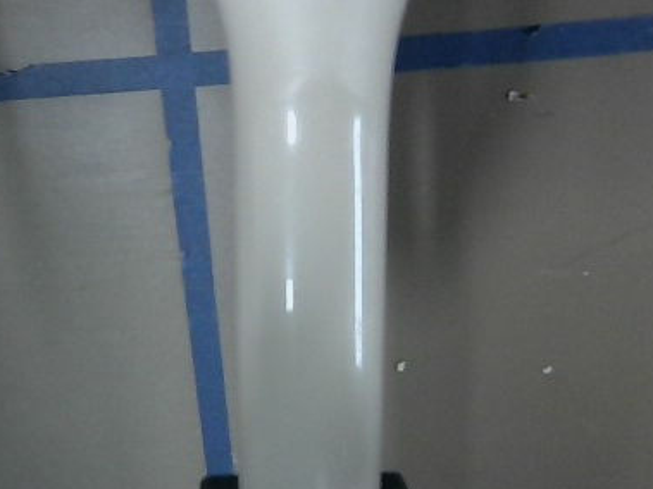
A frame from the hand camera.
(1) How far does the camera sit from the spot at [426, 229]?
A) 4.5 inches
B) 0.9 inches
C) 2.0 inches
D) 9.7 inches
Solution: D) 9.7 inches
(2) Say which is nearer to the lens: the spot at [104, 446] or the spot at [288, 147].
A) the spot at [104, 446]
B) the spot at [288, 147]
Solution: B) the spot at [288, 147]
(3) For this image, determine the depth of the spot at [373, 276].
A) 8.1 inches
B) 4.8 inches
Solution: B) 4.8 inches
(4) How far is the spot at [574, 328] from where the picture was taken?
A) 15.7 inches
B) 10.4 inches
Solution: B) 10.4 inches
